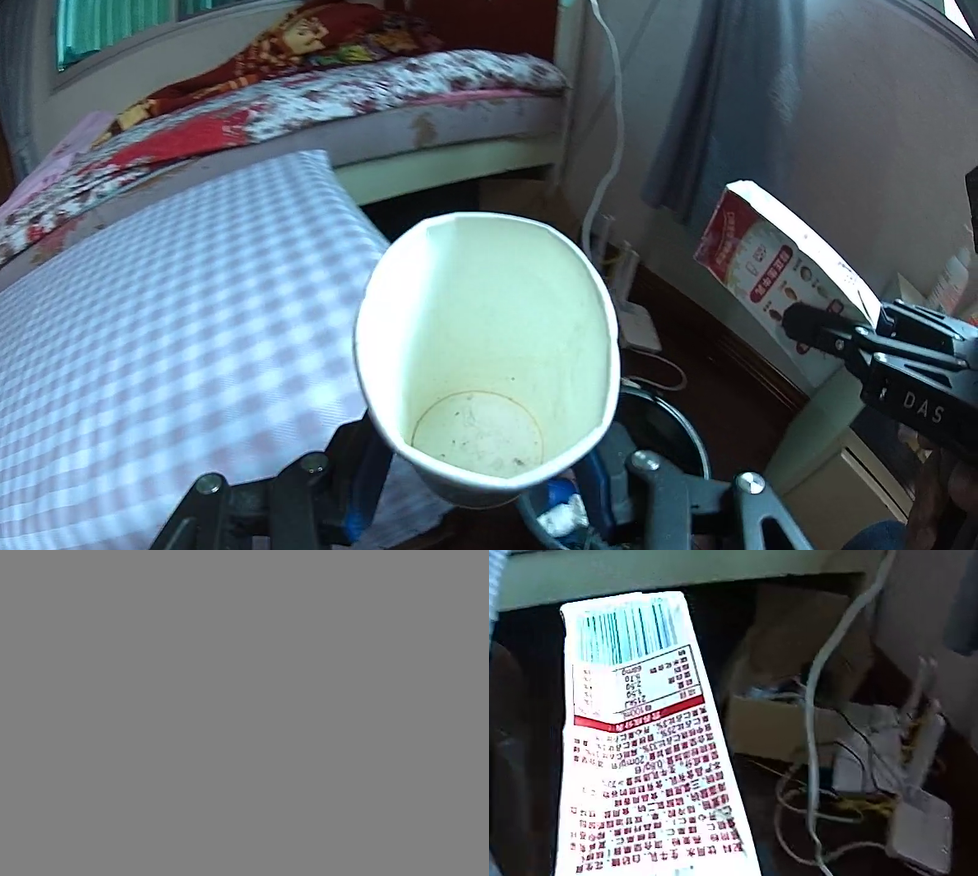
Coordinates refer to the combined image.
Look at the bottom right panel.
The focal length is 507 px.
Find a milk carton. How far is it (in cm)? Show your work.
Pixel: (656, 811)
Endpoints: (558, 814), (743, 806)
Apparent span = sqrt((743 - 558)^2 + (814 - 806)^2) = 185 px
Physical span: about 3.5 cm
Depth = focal length * physical span / apparent span = 507 * 3.5 / 185 = 9.6 cm
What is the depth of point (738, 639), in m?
1.12
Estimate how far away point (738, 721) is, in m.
0.86
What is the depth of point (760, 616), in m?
1.01
